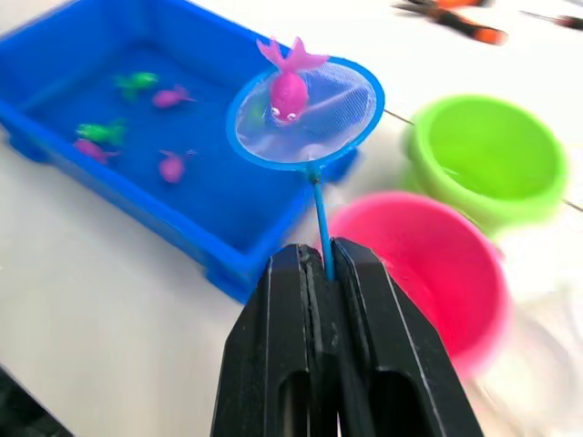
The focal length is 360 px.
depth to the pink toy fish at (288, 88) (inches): 6.9
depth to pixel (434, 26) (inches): 19.5
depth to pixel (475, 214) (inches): 9.8
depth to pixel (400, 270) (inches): 10.6
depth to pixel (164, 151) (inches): 13.0
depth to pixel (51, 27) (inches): 12.1
